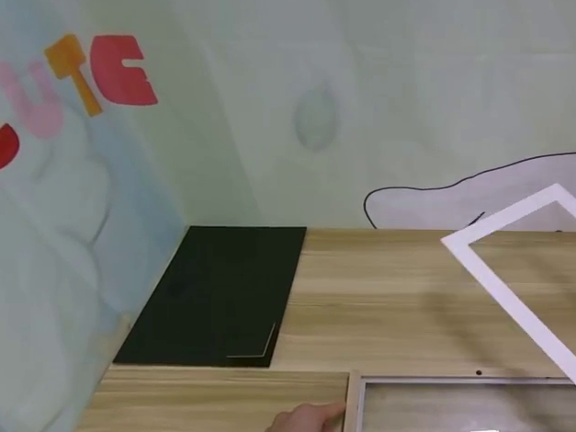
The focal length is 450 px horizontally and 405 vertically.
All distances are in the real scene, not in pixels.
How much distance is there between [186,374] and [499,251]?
51.7cm

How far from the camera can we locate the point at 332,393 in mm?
540

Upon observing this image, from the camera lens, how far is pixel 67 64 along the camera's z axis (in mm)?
607

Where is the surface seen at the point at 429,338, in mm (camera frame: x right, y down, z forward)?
(186, 183, 571)

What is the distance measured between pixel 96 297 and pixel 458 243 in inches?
18.18

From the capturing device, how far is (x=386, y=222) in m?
0.766

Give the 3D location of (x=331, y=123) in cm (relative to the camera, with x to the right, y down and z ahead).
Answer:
(6.4, -14.5, 66.0)

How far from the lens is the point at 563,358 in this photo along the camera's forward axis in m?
0.412

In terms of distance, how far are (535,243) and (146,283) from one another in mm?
621

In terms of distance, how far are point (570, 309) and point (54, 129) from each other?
27.68 inches

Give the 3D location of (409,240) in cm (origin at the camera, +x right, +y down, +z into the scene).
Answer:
(20.4, 4.5, 74.0)

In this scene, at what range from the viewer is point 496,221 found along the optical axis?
549 millimetres

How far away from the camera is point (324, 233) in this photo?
78.1 cm

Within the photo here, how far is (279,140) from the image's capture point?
696 millimetres

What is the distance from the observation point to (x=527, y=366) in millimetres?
499

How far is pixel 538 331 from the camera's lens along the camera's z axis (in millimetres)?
438
